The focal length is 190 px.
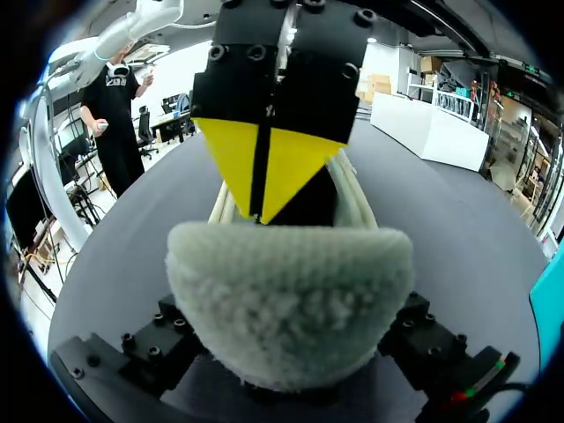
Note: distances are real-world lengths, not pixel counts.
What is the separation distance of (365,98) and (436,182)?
2.371 m

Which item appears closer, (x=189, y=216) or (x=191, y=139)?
(x=189, y=216)

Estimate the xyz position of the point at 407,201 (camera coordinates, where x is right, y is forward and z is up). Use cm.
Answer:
(16.2, 23.2, 2.2)

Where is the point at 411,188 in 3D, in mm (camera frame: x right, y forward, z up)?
(194, 261, 48)

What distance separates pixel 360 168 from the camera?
306 millimetres

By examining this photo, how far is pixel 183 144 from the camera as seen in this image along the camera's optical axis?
0.456 meters

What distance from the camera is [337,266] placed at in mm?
45

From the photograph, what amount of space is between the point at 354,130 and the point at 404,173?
300 millimetres

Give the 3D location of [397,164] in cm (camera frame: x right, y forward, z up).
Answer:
(21.6, 33.6, 11.1)

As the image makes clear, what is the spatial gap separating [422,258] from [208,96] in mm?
208

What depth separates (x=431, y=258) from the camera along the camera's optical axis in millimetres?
153

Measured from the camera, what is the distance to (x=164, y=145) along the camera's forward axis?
10.857 ft

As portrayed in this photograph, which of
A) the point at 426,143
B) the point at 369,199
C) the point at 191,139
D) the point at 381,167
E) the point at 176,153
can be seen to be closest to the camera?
the point at 369,199

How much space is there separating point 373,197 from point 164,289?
10.41 inches

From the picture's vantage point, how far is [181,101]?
2297 millimetres

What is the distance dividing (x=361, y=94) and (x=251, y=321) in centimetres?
282.2

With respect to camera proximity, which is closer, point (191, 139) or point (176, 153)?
point (176, 153)

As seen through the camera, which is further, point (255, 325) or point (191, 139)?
point (191, 139)

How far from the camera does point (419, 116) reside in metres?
0.346

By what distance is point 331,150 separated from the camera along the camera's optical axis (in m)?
0.048

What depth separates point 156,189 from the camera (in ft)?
0.848

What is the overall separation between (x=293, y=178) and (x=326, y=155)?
12mm

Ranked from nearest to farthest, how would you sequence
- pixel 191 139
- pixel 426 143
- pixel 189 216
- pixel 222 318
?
1. pixel 222 318
2. pixel 189 216
3. pixel 426 143
4. pixel 191 139
